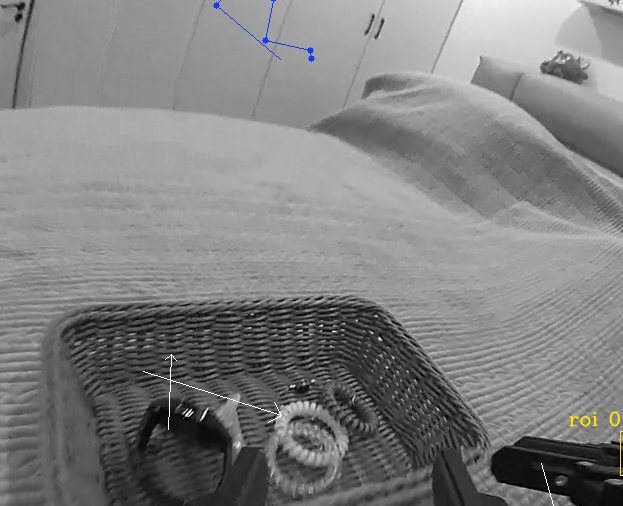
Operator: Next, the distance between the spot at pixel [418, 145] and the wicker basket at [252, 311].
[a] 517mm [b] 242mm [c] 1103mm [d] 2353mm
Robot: c
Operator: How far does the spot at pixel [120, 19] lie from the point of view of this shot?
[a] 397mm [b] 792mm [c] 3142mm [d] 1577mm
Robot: d
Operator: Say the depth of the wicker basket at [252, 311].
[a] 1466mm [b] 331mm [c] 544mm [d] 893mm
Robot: b
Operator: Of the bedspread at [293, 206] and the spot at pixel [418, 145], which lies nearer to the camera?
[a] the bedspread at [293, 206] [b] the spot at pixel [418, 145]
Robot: a
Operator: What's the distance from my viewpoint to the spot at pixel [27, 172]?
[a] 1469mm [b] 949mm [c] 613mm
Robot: c
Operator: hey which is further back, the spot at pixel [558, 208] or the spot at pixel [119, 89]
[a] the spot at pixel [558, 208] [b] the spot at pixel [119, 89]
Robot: b
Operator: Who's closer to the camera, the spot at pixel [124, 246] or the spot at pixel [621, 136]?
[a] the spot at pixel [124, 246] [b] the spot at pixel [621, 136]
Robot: a
